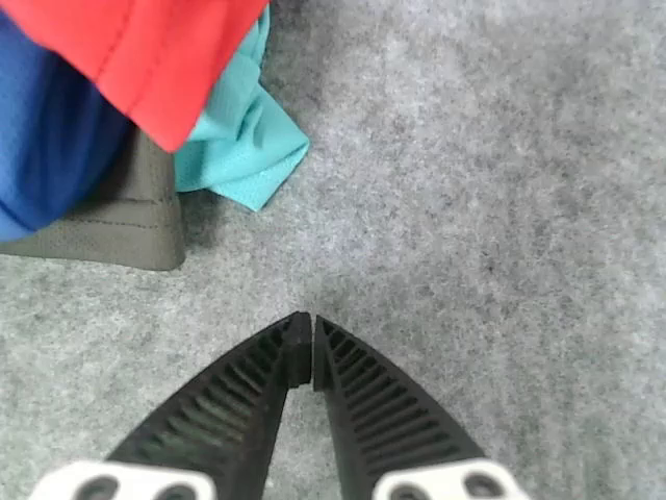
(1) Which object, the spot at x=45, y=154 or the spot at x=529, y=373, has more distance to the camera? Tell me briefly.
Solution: Probably the spot at x=529, y=373.
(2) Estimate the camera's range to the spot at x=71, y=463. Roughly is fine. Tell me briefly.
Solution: That's 13 centimeters.
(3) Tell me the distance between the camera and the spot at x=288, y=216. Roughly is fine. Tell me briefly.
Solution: I'd say 14 centimeters.
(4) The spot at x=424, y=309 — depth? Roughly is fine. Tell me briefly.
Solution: Somewhere near 14 centimeters.
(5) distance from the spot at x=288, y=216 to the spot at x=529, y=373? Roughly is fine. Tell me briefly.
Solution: They're about 8 centimeters apart.
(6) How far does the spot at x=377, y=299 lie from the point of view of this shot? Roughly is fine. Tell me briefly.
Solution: Close to 14 centimeters.
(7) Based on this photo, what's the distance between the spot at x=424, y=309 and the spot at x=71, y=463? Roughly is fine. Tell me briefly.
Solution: About 11 centimeters, straight-line.
